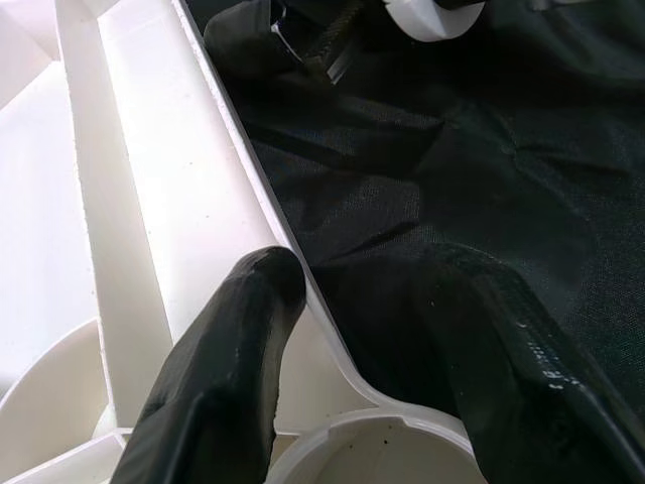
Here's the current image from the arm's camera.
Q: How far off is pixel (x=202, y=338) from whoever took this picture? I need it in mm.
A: Roughly 64 millimetres from the viewpoint.
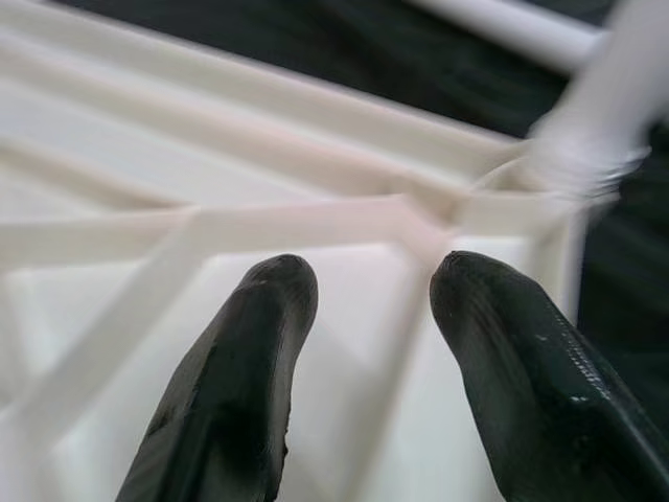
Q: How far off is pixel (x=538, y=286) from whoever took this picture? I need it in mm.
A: Roughly 75 millimetres from the viewpoint.
